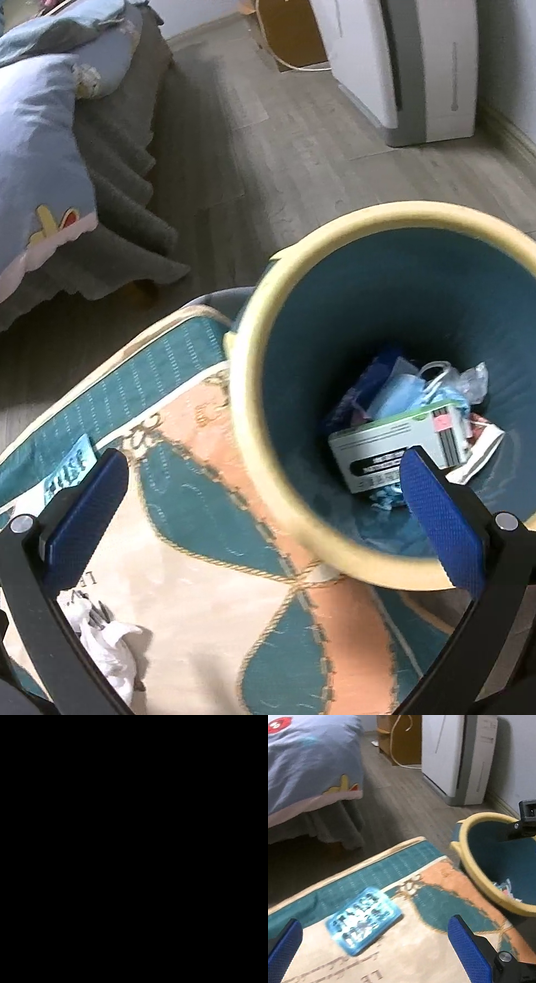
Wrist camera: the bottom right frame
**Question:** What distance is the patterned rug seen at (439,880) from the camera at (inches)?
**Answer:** around 11.7 in

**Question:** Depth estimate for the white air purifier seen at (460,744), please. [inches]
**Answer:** around 27.5 in

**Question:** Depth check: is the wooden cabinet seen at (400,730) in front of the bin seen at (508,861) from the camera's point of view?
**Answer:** no

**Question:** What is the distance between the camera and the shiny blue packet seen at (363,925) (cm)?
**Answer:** around 23.2 cm

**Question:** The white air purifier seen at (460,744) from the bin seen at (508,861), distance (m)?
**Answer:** around 0.547 m

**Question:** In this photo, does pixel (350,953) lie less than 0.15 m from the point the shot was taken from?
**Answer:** no

